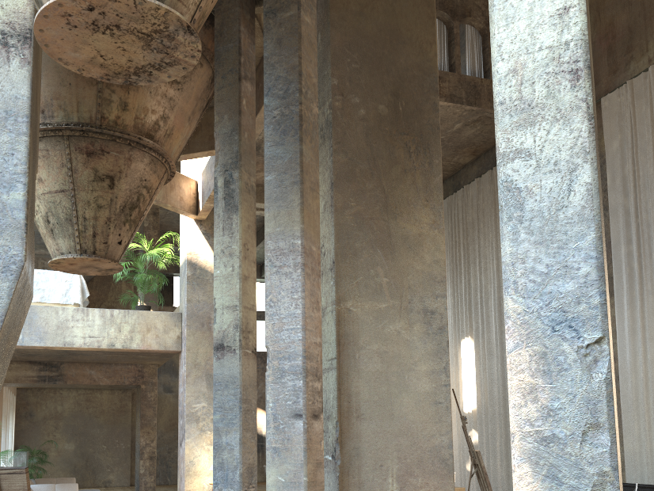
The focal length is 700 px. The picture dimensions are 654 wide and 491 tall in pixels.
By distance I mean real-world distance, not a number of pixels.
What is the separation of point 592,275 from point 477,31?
15.5 meters

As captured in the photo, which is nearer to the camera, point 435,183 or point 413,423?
point 413,423

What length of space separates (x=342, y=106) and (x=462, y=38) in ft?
52.5

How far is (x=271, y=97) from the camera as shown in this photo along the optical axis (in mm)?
5504

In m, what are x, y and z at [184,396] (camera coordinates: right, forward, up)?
(-2.50, 11.91, -2.63)

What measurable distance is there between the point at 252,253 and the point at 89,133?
2162mm

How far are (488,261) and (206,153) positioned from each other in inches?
414

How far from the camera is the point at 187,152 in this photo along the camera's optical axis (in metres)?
10.1

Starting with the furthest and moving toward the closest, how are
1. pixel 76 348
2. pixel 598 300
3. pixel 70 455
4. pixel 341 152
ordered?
pixel 70 455 → pixel 76 348 → pixel 341 152 → pixel 598 300

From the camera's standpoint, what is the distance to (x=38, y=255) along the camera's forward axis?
16602 mm

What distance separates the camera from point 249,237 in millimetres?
7054

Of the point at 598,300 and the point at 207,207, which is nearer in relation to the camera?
the point at 598,300

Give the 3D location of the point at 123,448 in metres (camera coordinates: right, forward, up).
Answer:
(-8.08, 26.45, -7.97)

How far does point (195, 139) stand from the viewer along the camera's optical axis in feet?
33.2

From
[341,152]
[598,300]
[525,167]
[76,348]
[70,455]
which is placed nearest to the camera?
[598,300]

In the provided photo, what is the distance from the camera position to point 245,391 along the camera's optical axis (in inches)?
258

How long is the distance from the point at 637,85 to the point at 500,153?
13.4 m

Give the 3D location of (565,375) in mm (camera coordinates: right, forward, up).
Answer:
(783, 2272, -426)

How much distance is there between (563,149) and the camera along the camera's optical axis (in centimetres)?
247

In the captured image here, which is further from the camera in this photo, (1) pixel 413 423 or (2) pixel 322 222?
(2) pixel 322 222

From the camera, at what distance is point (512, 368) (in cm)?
235

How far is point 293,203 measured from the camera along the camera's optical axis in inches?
205

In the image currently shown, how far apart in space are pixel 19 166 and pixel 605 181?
1295 cm
